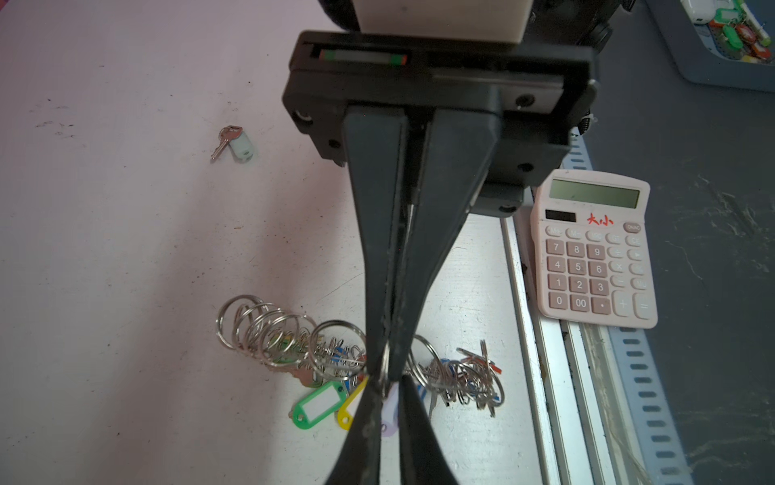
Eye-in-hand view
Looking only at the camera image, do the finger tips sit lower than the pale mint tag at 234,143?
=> yes
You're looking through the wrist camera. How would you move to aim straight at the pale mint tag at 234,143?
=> 187 mm left, then 36 mm up
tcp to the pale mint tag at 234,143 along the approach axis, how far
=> 280 mm
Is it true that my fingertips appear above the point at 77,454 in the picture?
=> yes
